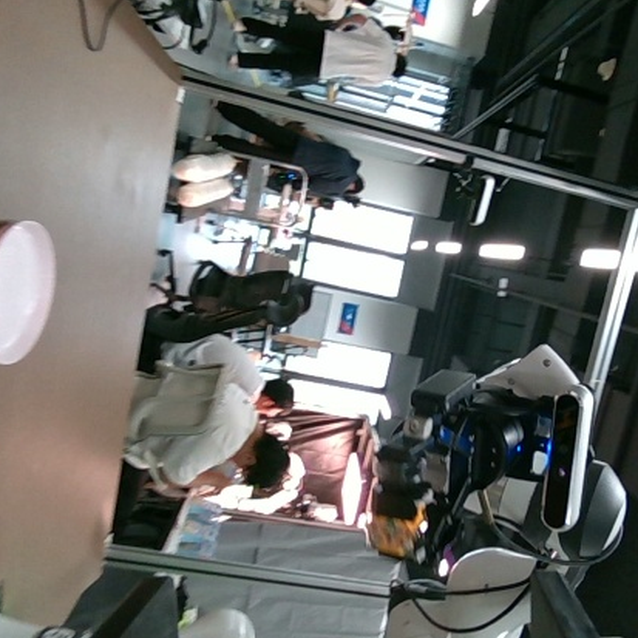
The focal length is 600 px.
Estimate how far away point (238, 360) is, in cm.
280.3
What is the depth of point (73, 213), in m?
0.938
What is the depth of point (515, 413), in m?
0.517
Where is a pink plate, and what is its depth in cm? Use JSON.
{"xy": [11, 281], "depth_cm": 75.2}
